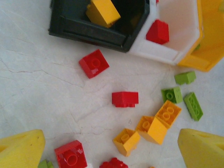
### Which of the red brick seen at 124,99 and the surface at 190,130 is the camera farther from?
That would be the red brick seen at 124,99.

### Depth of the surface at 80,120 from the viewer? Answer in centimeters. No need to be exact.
Roughly 20 cm from the viewpoint.

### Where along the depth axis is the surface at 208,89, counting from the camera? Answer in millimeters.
388 mm or so.

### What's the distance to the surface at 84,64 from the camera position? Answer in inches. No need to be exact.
The camera is 8 in from the surface at 84,64.

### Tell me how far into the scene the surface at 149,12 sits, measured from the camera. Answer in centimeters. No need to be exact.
Depth: 19 cm.

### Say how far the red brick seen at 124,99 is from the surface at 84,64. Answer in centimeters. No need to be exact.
Close to 8 cm.

